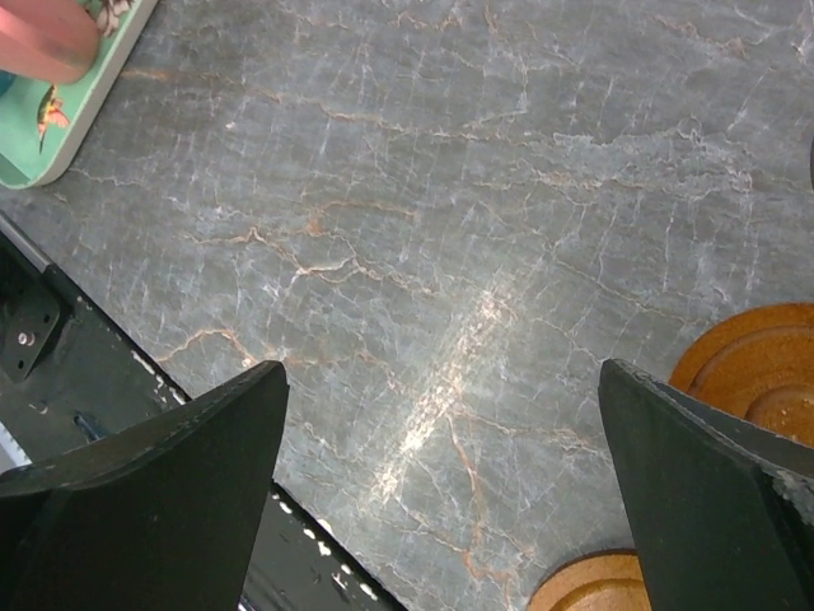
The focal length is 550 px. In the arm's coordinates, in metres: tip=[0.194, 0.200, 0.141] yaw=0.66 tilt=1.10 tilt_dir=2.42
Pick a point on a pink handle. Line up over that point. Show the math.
Pink handle: pixel (32, 37)
Going straight down, the gripper lands at: (543, 385)
Error right in the picture ≈ -0.314 m
Error up in the picture ≈ 0.230 m
Picture right, in the arm's axes = (cos(yaw), sin(yaw)) = (cos(0.66), sin(0.66)) = (0.790, 0.613)
Picture up, in the arm's axes = (-sin(yaw), cos(yaw)) = (-0.613, 0.790)
Move = error right × picture right + error up × picture up = -0.314 × (0.790, 0.613) + 0.230 × (-0.613, 0.790) = (-0.389, -0.011) m
Target = tip + move = (0.194, 0.200) + (-0.389, -0.011) = (-0.195, 0.189) m
Length of the move = √((-0.389)² + (-0.011)²) = 0.389 m
Lined up before moving (within 0.02 m)? 0.389 ≥ 0.02, so no
